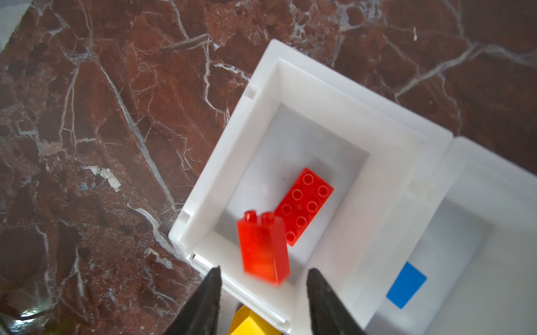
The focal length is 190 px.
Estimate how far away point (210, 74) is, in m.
0.208
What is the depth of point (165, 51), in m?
0.215
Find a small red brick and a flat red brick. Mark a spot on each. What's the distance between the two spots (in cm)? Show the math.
Small red brick: at (263, 249), depth ≈ 12.8 cm
Flat red brick: at (305, 203), depth ≈ 17.2 cm
Gap in the image plane ≈ 4.4 cm
Depth gap = 17.2 - 12.8 = 4.4 cm
Distance = sqrt(gap in the image plane^2 + depth gap^2) = sqrt(4.4^2 + 4.4^2) = 6.2 cm
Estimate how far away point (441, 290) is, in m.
0.174
